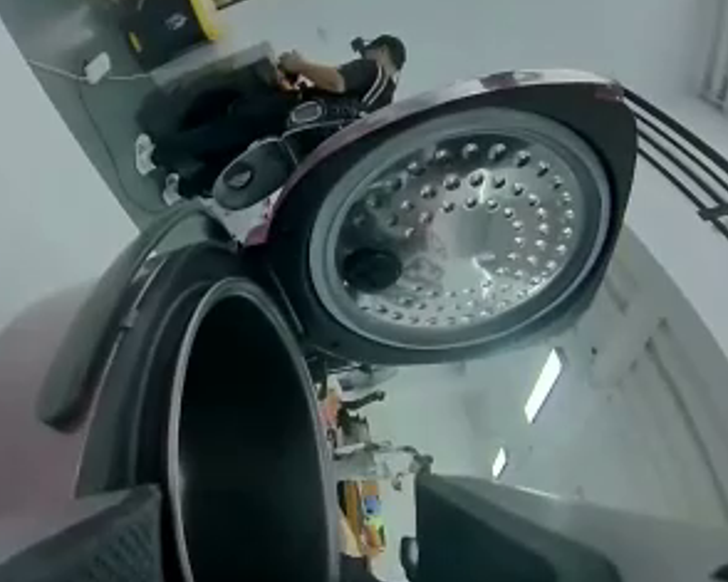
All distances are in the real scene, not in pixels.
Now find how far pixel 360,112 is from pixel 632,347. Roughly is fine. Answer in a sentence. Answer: As the crow flies, pixel 632,347 to pixel 360,112 is 82 inches.
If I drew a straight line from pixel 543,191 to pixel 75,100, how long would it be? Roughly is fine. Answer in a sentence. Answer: Measured in 3D, the distance from pixel 543,191 to pixel 75,100 is 75 inches.
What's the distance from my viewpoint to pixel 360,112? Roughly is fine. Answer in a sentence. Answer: Measured from the camera, pixel 360,112 is 67 inches away.
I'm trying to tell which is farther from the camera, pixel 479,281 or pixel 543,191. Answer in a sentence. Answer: Seen from the camera, of pixel 479,281 and pixel 543,191 the further one is pixel 479,281.
